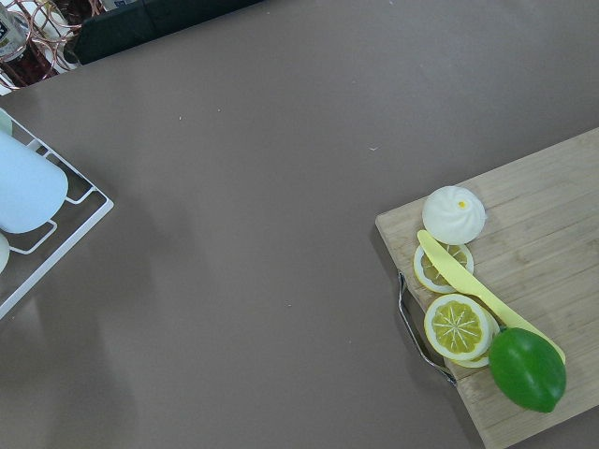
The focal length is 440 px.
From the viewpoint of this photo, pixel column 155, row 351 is 423 mm away.
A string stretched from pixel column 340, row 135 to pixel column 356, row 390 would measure 272 mm.
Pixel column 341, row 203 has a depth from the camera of 466 mm.
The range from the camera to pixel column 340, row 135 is 494 mm.
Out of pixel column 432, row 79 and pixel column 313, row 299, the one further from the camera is pixel column 432, row 79.
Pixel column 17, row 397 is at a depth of 415 mm.
